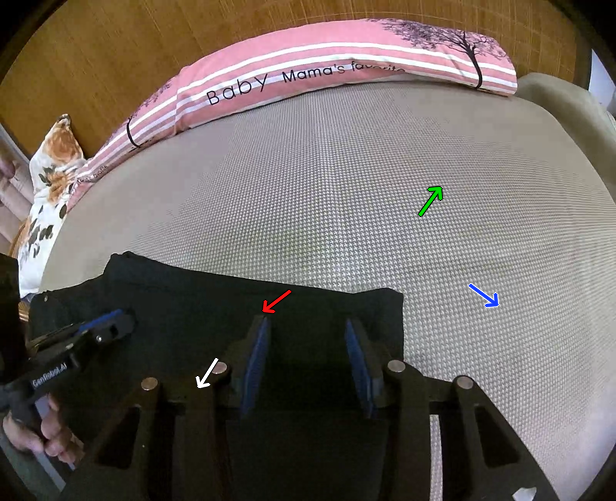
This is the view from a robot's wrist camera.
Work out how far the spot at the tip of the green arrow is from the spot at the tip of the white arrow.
20.0 centimeters.
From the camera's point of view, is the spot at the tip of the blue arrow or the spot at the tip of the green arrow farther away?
The spot at the tip of the green arrow.
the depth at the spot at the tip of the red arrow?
14.4 centimeters.
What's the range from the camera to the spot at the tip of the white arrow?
6.6 centimeters.
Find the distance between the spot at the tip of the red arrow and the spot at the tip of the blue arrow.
15.2 centimeters.
